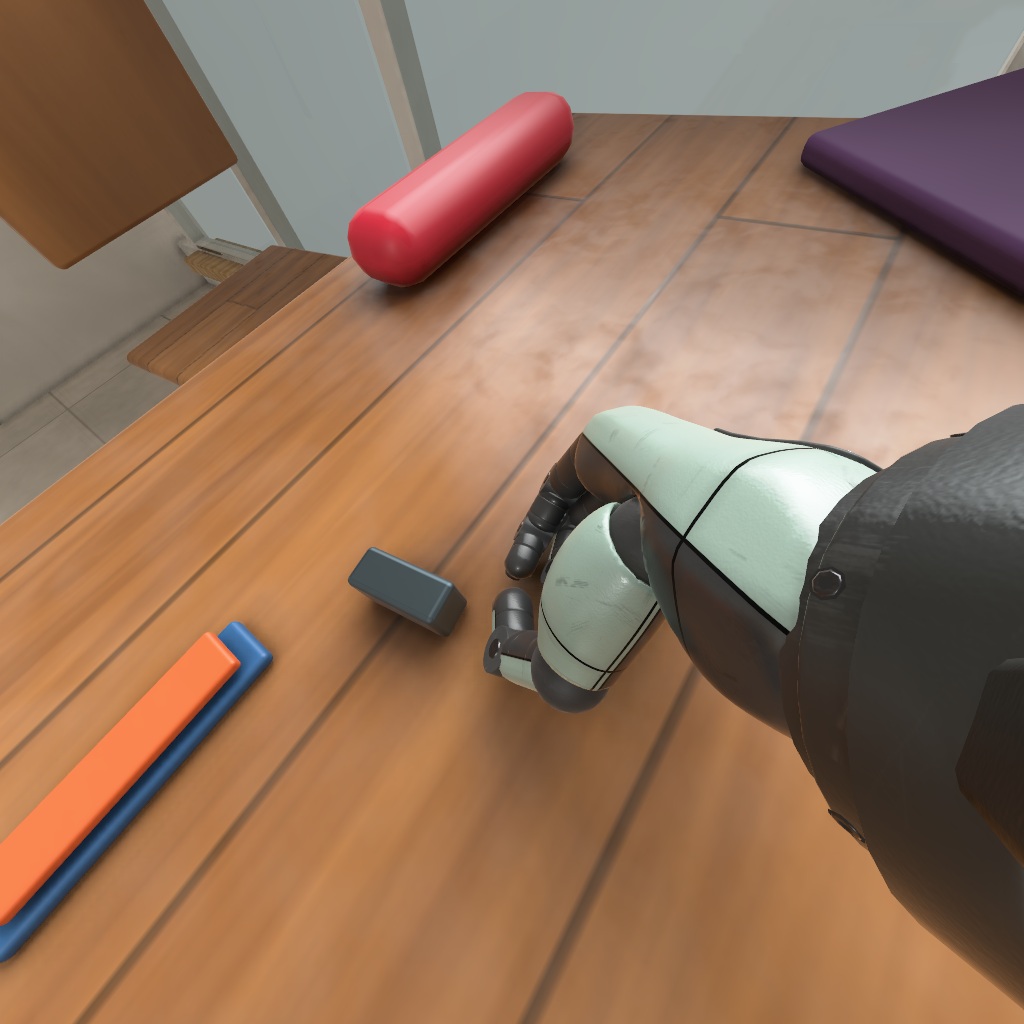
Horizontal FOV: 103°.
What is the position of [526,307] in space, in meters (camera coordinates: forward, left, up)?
(0.302, -0.011, 0.152)

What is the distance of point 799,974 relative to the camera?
0.383 feet

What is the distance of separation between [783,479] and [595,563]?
3.9cm

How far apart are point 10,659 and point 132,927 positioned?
16.7 centimetres

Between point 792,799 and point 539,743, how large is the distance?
0.087m

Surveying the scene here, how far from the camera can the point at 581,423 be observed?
0.772ft

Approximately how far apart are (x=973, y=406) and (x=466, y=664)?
0.274 metres

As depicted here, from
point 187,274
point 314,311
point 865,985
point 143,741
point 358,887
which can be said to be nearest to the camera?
point 865,985

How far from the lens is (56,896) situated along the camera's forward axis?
15.4cm

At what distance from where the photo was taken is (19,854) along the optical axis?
0.152 m

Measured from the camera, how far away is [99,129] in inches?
29.55

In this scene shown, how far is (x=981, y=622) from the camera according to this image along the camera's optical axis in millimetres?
32

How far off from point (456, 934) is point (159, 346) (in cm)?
120.3

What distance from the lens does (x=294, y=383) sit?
303 millimetres

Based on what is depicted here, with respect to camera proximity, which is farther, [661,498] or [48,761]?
[48,761]

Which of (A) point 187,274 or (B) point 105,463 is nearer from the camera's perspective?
(B) point 105,463

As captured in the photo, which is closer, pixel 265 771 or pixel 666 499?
pixel 666 499

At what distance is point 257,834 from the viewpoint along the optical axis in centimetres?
15.8

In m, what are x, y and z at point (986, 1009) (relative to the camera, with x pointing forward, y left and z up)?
(0.108, -0.127, -0.133)

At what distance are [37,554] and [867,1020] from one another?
43.9 centimetres

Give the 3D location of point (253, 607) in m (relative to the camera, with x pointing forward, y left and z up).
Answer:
(0.210, 0.134, -0.050)

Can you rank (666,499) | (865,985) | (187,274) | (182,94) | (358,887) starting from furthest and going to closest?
(187,274), (182,94), (358,887), (865,985), (666,499)

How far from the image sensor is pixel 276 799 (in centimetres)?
16.3
